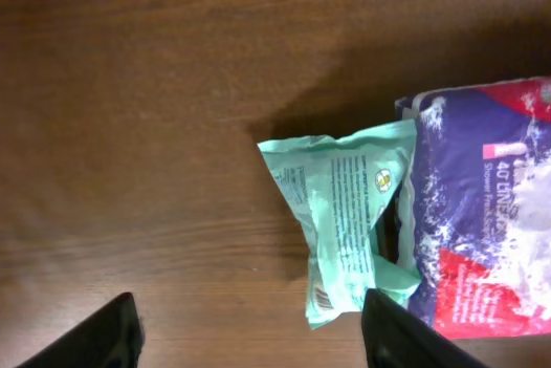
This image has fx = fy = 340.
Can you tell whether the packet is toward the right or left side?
right
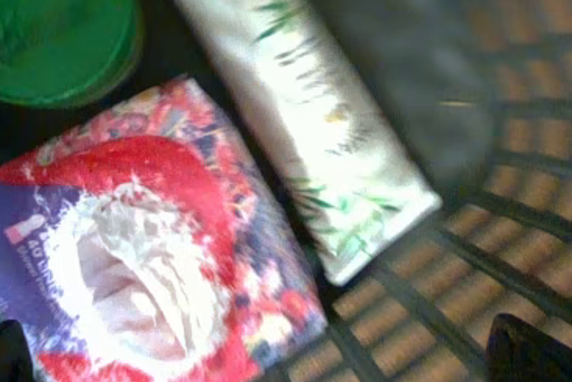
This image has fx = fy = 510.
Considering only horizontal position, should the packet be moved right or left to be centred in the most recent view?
right
